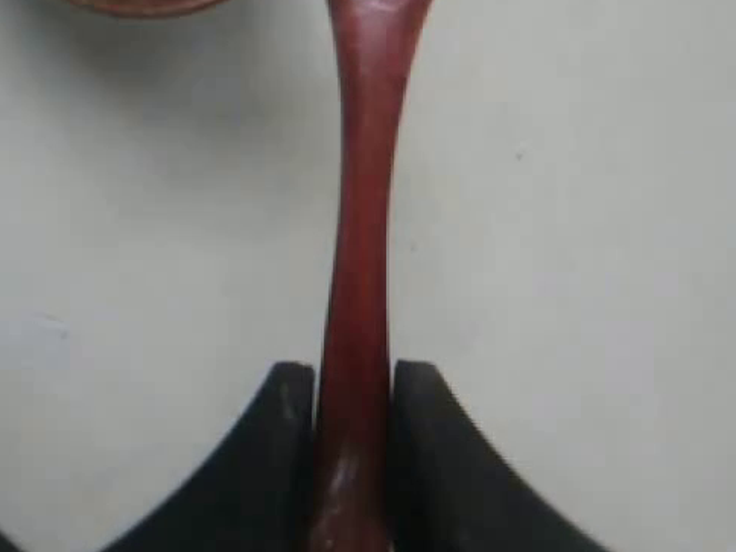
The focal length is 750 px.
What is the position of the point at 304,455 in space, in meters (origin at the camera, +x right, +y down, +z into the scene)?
(-0.008, 0.023, 0.098)

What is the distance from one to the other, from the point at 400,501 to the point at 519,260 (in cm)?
22.4

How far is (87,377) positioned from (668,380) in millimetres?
289

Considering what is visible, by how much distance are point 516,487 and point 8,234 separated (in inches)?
7.41

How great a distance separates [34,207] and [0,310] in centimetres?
3.5

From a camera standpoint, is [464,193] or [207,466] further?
[464,193]

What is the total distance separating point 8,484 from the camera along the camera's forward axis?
26.1 centimetres

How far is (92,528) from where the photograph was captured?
0.931 ft

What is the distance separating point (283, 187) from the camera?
0.830 ft

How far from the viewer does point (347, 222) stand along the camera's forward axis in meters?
0.103

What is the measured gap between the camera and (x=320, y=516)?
102mm

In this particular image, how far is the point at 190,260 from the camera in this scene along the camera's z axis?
0.251 meters

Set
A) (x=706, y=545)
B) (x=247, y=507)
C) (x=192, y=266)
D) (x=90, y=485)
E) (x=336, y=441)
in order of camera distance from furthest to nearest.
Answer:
1. (x=706, y=545)
2. (x=90, y=485)
3. (x=192, y=266)
4. (x=336, y=441)
5. (x=247, y=507)

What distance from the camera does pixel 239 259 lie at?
10.19 inches

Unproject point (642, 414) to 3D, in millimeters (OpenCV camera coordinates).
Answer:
(143, 72, 403)

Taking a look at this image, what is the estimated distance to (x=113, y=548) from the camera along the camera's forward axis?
7.1cm

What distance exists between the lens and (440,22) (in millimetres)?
249

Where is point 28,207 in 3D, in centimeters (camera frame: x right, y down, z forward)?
(-10.1, -2.0, 22.1)

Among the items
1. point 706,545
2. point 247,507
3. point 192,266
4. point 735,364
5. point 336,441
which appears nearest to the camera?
point 247,507

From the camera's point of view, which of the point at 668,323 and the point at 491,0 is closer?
the point at 491,0

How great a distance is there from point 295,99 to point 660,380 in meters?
0.259

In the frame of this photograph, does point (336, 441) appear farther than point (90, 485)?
No

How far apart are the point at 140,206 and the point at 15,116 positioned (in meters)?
0.045
